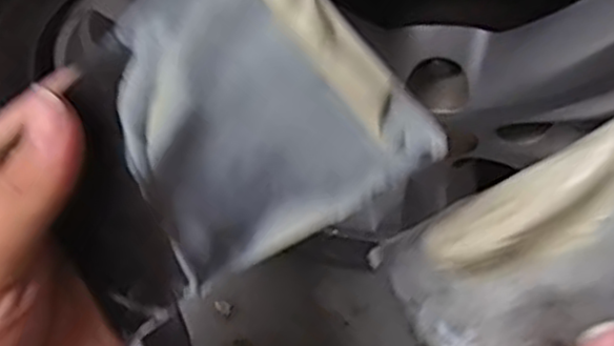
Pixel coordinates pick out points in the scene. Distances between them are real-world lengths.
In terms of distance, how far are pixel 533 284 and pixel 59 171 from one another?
15.0cm

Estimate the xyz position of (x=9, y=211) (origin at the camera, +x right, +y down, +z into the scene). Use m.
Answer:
(-0.084, 0.011, 0.212)

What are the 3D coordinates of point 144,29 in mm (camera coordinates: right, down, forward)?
(-42, -36, 201)

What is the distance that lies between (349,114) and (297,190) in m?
0.03

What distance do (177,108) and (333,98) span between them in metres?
0.04

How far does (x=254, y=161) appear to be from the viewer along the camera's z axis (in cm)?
21.2

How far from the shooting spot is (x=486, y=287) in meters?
0.27

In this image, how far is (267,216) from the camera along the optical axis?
220mm

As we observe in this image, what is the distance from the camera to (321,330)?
2.535ft

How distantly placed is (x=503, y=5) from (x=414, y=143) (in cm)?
28.1

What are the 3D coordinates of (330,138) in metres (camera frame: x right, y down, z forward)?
(0.005, -0.009, 0.204)

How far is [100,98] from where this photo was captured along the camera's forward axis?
0.21m

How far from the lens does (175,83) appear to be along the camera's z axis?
0.21 metres

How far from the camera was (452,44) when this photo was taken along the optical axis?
434mm

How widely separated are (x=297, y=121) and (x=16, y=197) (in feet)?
0.27

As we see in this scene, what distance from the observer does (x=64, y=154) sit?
0.21 meters

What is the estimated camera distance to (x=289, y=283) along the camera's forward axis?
2.547ft
